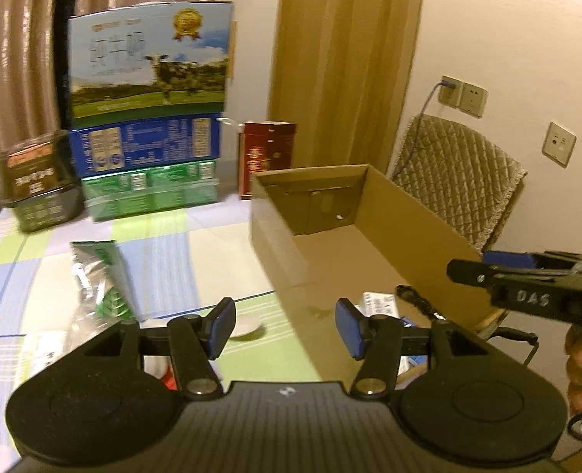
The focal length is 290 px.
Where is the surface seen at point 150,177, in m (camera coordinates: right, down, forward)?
(-0.247, -0.104, 0.460)

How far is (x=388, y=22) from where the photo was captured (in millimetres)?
651

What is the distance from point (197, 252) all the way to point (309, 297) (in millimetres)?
234

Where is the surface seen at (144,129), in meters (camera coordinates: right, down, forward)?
(-0.243, -0.178, 0.411)

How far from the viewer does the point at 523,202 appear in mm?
571

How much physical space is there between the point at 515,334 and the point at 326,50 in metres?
0.78

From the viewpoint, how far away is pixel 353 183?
0.47 meters

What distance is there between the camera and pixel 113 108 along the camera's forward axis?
1.199 feet

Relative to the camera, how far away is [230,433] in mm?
46

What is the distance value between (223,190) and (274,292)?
0.29m

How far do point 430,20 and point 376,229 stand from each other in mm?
754

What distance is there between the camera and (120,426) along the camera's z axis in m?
0.04

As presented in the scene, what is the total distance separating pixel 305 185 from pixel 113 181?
0.33 m

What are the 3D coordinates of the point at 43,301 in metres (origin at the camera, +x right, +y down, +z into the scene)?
(-0.364, 0.097, 0.300)

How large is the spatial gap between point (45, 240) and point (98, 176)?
0.17 metres

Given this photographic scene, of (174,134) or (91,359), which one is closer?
(91,359)

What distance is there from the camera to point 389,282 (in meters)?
0.43

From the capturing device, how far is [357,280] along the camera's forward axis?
0.43 m

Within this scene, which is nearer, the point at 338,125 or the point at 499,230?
the point at 499,230

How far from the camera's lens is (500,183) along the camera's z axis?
1.866ft

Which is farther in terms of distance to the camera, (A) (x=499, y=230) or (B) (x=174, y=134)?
(A) (x=499, y=230)

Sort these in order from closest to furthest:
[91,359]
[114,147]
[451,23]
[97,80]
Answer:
1. [91,359]
2. [97,80]
3. [114,147]
4. [451,23]

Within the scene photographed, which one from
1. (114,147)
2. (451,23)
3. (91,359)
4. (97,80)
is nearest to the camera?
(91,359)
